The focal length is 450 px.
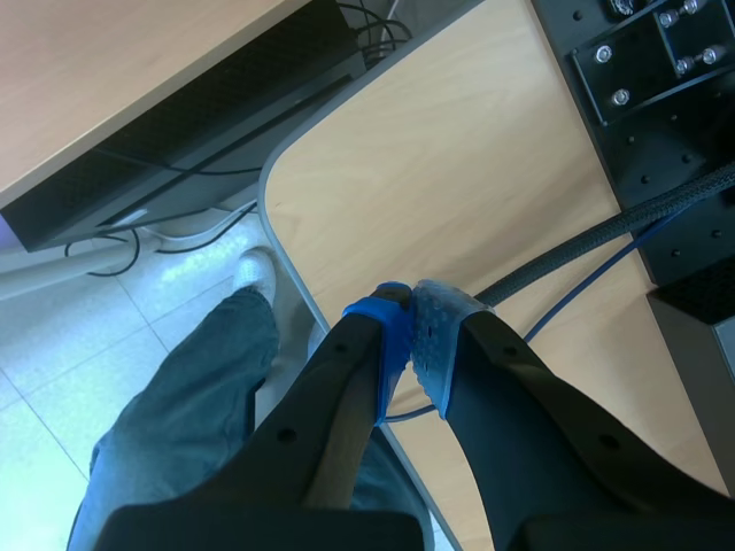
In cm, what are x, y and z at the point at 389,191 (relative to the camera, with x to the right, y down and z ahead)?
(1.4, -6.9, 33.7)

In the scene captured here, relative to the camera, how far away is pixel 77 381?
3.908ft

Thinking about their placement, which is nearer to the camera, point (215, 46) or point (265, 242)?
point (215, 46)

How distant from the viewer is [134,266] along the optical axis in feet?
3.645

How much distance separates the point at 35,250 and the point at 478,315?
64.0cm

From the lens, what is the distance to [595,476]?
6.1 cm

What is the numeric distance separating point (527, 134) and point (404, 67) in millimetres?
100

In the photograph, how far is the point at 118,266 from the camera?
1.097 metres

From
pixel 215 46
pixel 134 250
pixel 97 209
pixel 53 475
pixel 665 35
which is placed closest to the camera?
pixel 665 35

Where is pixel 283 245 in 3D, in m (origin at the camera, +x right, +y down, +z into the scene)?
(-0.068, -0.030, 0.350)

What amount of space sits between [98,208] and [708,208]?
61.4cm

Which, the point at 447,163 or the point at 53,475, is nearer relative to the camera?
the point at 447,163

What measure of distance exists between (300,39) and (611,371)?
0.434 metres

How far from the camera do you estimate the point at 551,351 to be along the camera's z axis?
1.175 feet

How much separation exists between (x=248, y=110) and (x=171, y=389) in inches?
14.83

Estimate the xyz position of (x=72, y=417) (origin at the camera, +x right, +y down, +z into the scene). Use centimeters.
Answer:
(-81.3, 36.3, 121.8)

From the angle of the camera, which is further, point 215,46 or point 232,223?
point 232,223

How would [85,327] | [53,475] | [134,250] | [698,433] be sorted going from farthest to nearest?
[53,475]
[85,327]
[134,250]
[698,433]

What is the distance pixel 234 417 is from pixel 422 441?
339mm

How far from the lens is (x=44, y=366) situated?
3.885 ft

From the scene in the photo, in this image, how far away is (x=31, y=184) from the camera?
377mm

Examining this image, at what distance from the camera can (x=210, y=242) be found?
1.088 meters

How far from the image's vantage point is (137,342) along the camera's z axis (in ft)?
3.810
